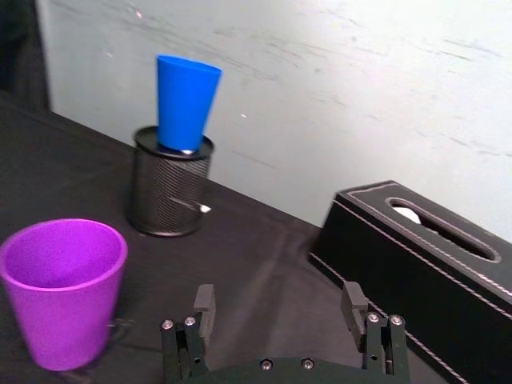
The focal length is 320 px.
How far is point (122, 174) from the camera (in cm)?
43.5
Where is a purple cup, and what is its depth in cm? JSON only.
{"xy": [65, 289], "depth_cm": 15.5}
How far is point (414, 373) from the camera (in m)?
0.263
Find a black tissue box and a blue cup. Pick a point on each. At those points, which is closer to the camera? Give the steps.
Black tissue box: pixel (432, 256), depth: about 25.8 cm
Blue cup: pixel (186, 99), depth: about 28.6 cm
Compare the depths: 25.8 < 28.6
Answer: black tissue box
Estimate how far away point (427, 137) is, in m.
0.582
